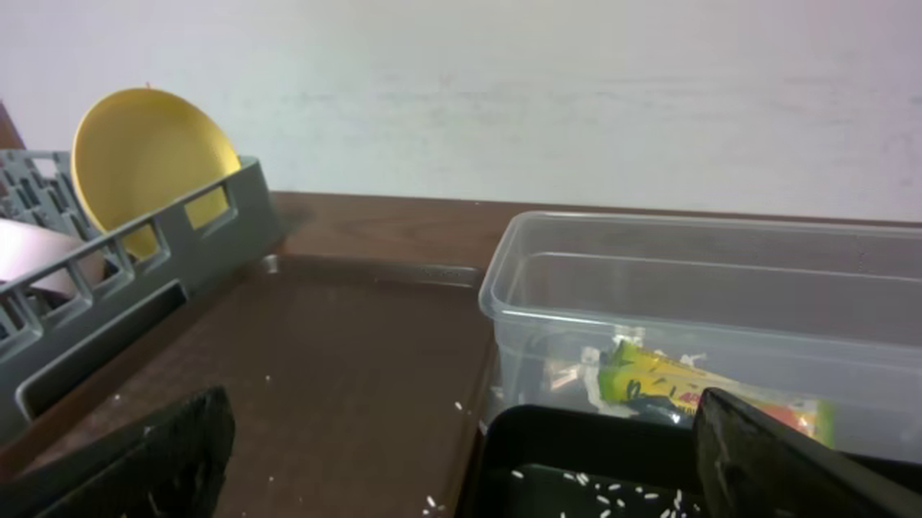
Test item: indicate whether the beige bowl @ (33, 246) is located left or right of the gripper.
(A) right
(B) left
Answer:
(B) left
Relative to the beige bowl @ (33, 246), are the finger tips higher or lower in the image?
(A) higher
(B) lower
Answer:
(B) lower
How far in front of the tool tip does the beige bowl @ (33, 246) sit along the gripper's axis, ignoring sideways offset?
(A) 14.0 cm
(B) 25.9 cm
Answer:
(B) 25.9 cm
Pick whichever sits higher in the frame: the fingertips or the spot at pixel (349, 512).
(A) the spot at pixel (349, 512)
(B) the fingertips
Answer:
(B) the fingertips
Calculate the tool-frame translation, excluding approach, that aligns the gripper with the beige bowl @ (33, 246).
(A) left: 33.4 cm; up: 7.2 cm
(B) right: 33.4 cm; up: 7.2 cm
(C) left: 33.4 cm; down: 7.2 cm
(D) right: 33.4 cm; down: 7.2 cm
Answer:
(C) left: 33.4 cm; down: 7.2 cm
